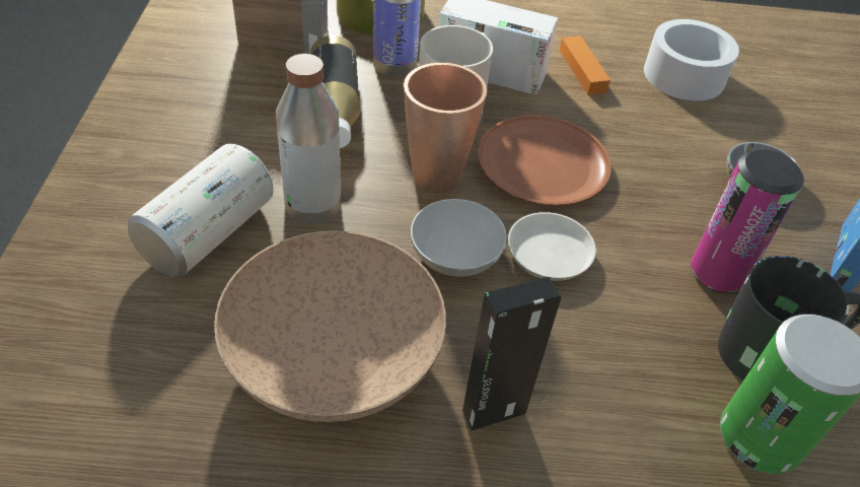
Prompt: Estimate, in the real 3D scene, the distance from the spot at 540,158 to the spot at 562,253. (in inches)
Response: 5

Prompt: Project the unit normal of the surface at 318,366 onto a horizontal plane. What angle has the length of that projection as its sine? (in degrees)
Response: 0

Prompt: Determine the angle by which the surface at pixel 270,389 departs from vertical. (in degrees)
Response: 54

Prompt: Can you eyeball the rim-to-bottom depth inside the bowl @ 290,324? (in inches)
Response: 2

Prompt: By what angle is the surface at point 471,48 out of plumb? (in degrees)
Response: 1

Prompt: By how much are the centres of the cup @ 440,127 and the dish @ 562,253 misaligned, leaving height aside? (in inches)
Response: 6

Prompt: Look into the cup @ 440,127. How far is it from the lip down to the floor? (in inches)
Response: 4

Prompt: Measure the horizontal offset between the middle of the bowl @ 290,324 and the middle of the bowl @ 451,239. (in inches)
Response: 6

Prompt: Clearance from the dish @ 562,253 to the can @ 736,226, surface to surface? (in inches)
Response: 4

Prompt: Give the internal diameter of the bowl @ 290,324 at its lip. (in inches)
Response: 7

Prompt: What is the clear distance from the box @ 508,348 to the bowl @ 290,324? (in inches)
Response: 1

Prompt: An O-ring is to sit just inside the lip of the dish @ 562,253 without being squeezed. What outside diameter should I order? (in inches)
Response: 3

